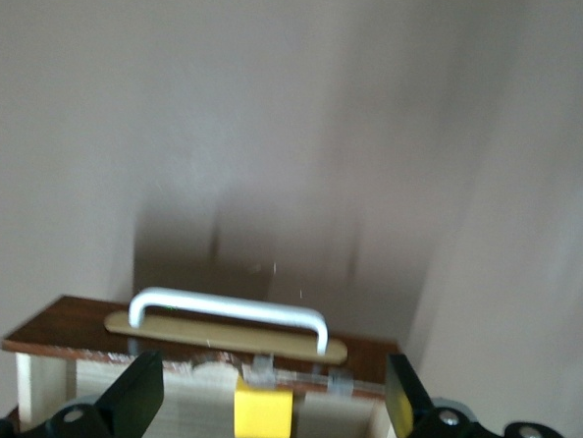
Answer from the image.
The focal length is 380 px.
Input: Has point (111,63) got more than 200 millimetres of space between it and the camera? (Y/N)
Output: Y
Input: How far away from the viewer does the handle near (227,307) sit? I need it in millimeters. If it isn't there, say "not visible".
Output: 311 millimetres
